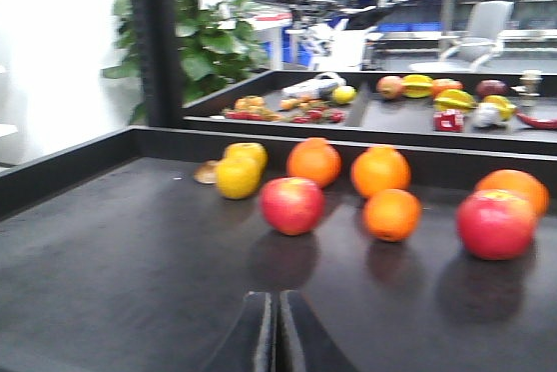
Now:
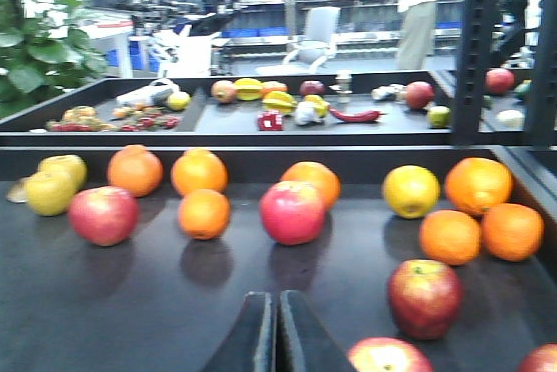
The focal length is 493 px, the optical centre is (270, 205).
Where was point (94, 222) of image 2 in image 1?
[285, 211]
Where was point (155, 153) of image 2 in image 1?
[334, 147]
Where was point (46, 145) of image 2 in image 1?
[228, 131]
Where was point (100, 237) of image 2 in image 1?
[289, 226]
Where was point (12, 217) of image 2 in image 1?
[200, 196]
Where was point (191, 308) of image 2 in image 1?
[386, 313]
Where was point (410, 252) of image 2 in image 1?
out of view
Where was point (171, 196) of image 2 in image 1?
[347, 192]
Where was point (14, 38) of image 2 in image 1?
[190, 29]
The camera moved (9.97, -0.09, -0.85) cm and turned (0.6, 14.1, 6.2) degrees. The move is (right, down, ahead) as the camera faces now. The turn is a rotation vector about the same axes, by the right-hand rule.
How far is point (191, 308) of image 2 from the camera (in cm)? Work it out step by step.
Same point in image 1: (386, 313)
Lens distortion: small
With the camera's turn undone = (386, 313) rotated by (-0.6, -14.1, -6.2) degrees = (274, 309)
Shift in x = 274 - 191 = 83 px
Pixels from centre = 274 - 270 = 4 px
Depth = (focal length * move right - pixels from centre * move ahead) / shift = (493 * 9.97 - 4 * (-0.85)) / 83 = (4915.21 - (-3.4)) / 83 = 4918.61 / 83 = 59.3 cm
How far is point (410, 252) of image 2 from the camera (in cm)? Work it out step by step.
Same point in image 1: out of view, so can't triangulate
Depth ~ 69.8 cm
